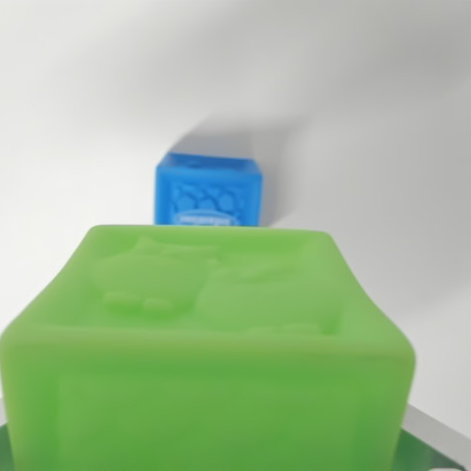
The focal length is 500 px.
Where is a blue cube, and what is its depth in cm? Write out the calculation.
Position in the image: (203, 190)
Opposite edges: (156, 188), (261, 191)
Apparent size = sqrt((261 - 156)**2 + (191 - 188)**2) = 105 px
Physical size ~ 5.4 cm
Depth = focal length * physical size / apparent size = 500 * 5.4 / 105 = 25.7 cm
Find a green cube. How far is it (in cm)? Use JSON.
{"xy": [217, 382], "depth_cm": 7.3}
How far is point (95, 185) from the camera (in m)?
0.302
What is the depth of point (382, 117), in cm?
28.7
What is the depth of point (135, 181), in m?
0.301
